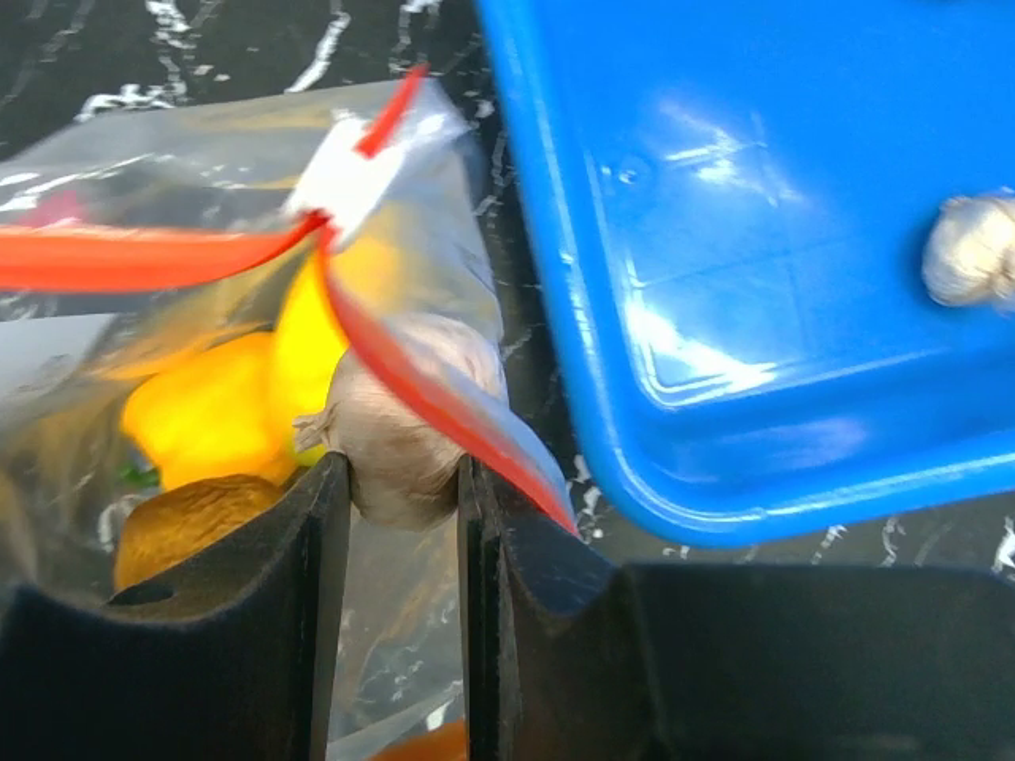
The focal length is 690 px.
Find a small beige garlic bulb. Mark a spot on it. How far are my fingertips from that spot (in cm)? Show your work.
Where the fingertips would meet: pixel (406, 467), depth ≈ 14.9 cm
Small beige garlic bulb: pixel (996, 237), depth ≈ 28.3 cm
Forward = object depth - fingertip depth = 28.3 - 14.9 = 13.4 cm
Right of the fingertips ≈ 23.8 cm
Down from the fingertips ≈ -8.0 cm
Total distance = √(forward² + right² + down²) = √(13.4² + 23.8² + (-8.0)²) = 28.5 cm
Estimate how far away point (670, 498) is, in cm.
22.0
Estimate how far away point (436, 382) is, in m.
0.142
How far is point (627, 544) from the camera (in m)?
0.342
